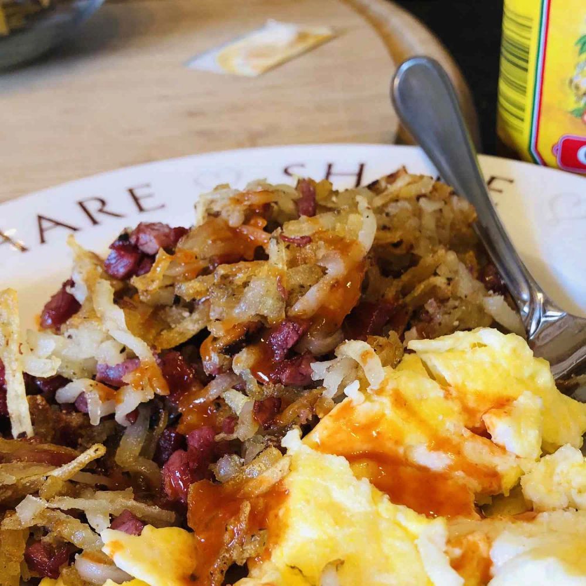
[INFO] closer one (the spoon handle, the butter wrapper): spoon handle
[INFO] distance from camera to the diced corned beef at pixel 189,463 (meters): 0.240
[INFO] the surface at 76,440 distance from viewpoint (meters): 0.261
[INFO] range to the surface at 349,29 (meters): 0.518
